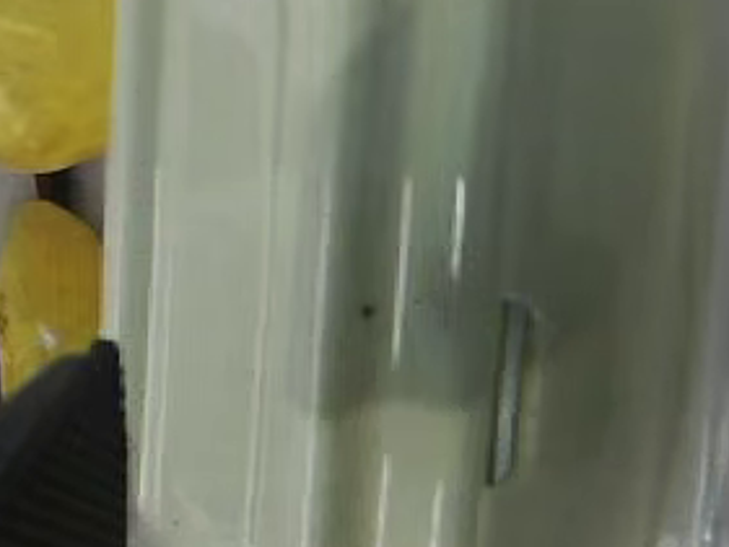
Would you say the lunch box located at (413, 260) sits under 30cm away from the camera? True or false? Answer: true
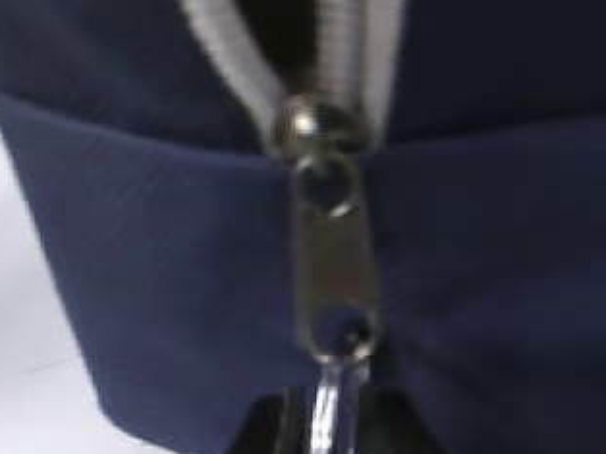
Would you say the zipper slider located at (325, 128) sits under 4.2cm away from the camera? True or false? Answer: false
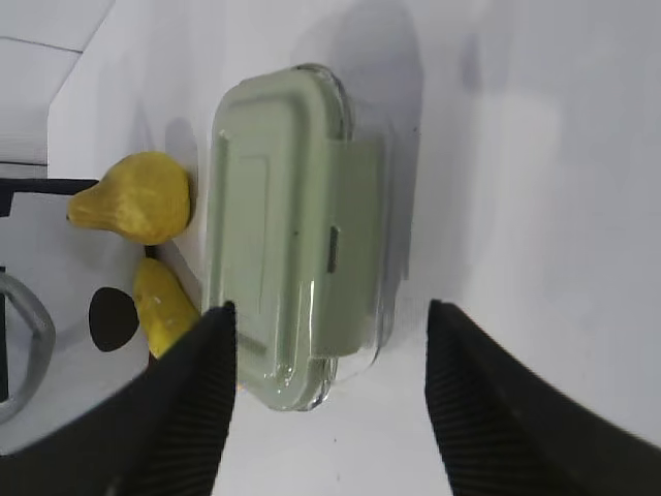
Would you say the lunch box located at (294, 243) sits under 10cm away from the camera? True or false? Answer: false
